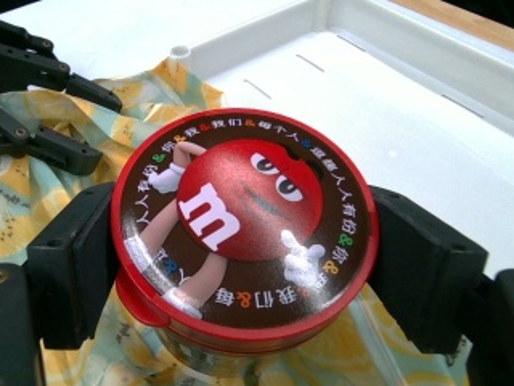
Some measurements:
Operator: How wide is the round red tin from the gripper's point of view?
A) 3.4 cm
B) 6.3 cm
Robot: B) 6.3 cm
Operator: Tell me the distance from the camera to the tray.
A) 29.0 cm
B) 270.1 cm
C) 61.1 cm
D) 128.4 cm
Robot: A) 29.0 cm
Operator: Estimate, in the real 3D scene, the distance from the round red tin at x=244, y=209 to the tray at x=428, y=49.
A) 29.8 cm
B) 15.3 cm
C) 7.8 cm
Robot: A) 29.8 cm
